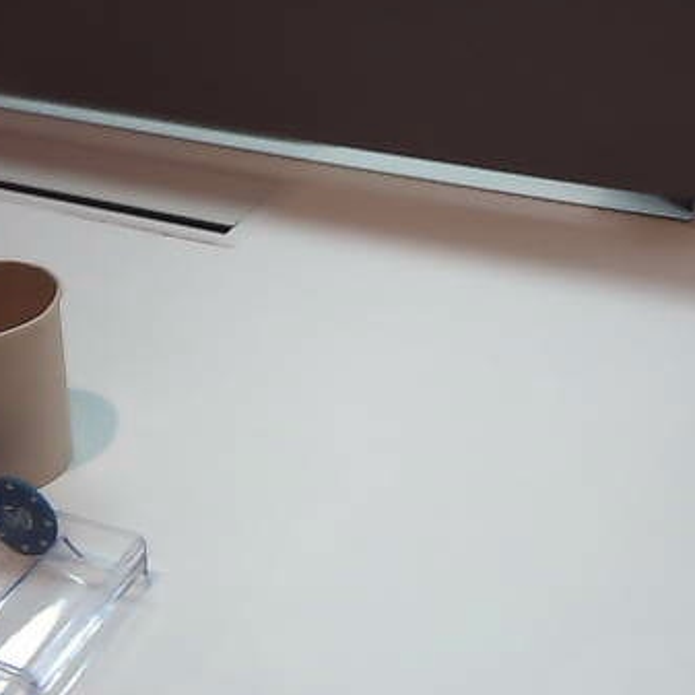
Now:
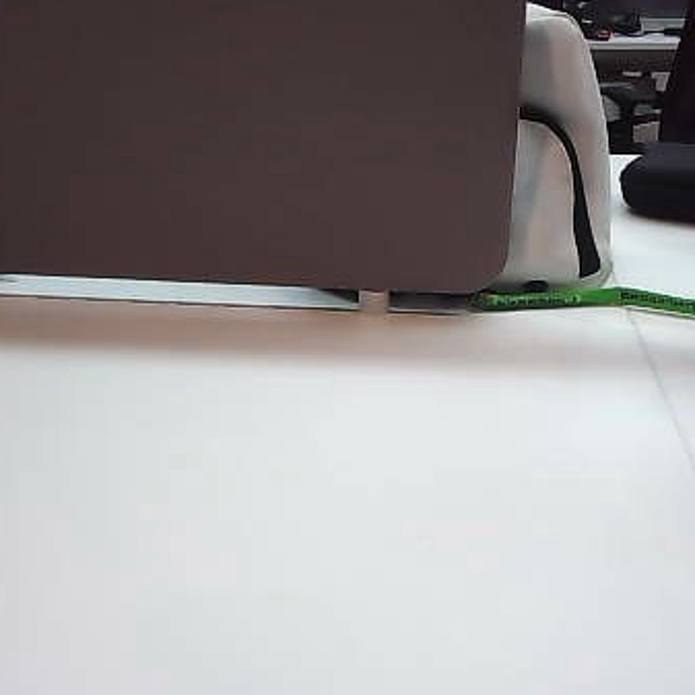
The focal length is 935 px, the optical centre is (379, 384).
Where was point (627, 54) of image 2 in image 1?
out of view
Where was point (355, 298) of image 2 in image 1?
[690, 208]
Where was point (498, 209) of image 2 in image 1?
out of view
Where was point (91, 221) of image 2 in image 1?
[424, 103]
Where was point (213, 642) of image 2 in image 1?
[546, 629]
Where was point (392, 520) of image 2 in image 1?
out of view
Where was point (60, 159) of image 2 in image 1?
[403, 36]
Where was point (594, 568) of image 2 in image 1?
out of view
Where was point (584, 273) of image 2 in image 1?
out of view
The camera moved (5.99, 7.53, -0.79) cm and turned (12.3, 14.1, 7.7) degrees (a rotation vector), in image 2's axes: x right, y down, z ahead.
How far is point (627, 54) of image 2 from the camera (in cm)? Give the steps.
In image 1: out of view, so can't triangulate
Depth by eye ≈ 348.8 cm
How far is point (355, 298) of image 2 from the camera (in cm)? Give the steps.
In image 1: (690, 208)
Lens distortion: small
Without the rotation = (690, 208) rotated by (-12.3, -14.1, -7.7) degrees = (434, 392)
Parallax in y = 392 - 298 = 94 px
Pixels from centre = 392 - 384 = 8 px
Depth = (focal length · move down - pixels from centre · move ahead) / parallax = (935 · 7.53 - 8 · (-0.79)) / 94 = (7040.55 - (-6.32)) / 94 = 7046.87 / 94 = 75.0 cm
